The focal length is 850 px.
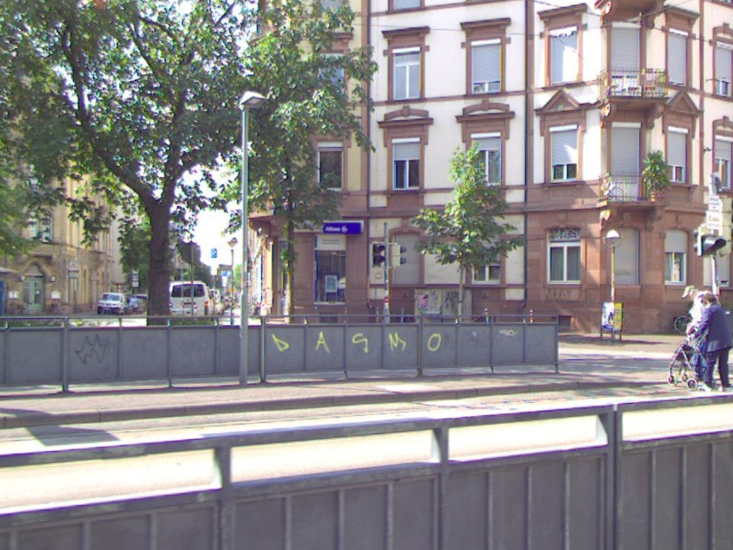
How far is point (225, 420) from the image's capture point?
9.30 m

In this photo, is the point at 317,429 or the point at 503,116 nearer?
the point at 317,429

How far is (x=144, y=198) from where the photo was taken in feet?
70.7

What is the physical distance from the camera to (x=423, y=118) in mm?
34522

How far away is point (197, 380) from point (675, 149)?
1016 inches

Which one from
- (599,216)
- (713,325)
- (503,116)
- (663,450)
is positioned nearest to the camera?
(663,450)

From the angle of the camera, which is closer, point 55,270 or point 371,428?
point 371,428

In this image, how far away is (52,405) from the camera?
9.54m

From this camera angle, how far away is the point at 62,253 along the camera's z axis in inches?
2650

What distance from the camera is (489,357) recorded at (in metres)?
14.8

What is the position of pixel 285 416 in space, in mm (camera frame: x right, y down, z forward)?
(-924, 1567, 9725)

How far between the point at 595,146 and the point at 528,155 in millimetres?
2631

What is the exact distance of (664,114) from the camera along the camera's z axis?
32.0 metres

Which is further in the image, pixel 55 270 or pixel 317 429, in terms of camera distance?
pixel 55 270

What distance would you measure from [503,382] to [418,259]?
866 inches

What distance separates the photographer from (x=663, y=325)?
31.2 metres

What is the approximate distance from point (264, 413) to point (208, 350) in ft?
8.90

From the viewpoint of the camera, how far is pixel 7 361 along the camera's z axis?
1097 centimetres

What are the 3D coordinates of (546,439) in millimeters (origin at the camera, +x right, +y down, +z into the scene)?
(1804, 1579, 8416)

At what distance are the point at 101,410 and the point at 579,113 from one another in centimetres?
2563

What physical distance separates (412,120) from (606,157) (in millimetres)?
7985

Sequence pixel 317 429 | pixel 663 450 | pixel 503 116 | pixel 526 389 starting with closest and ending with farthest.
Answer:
pixel 663 450 → pixel 317 429 → pixel 526 389 → pixel 503 116

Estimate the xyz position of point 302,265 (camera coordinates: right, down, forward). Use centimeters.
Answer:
(-267, -37, 3555)
